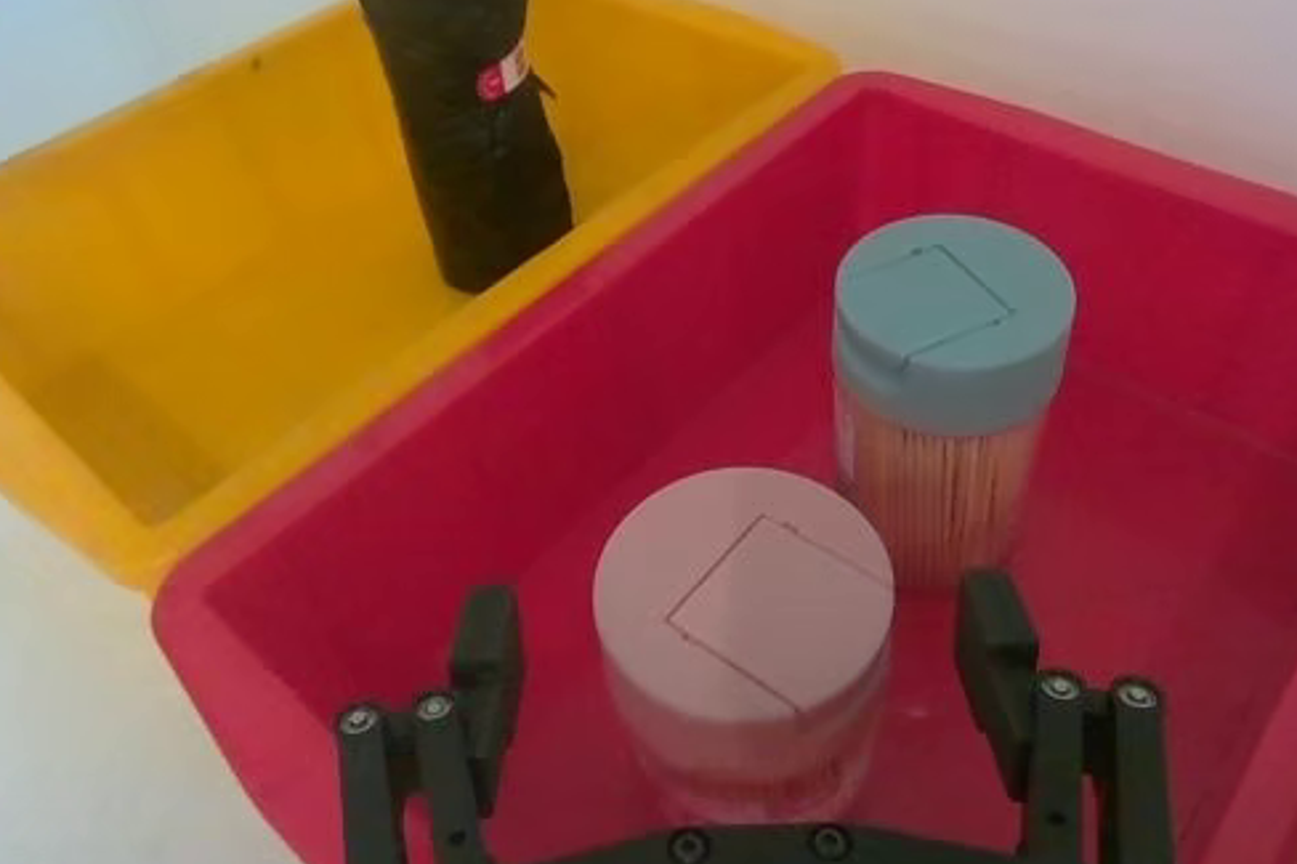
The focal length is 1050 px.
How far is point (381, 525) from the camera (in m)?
0.227
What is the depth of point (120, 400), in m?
0.335
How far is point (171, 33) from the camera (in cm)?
52.7
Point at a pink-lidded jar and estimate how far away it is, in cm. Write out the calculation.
Position in the image: (745, 586)
Edge pixels: (601, 646), (886, 646)
Span in the image = 886 - 601 = 285 px
Real span ≈ 4.5 cm
Depth = focal length · real span / span in the image = 1050 · 4.5 / 285 = 16.6 cm
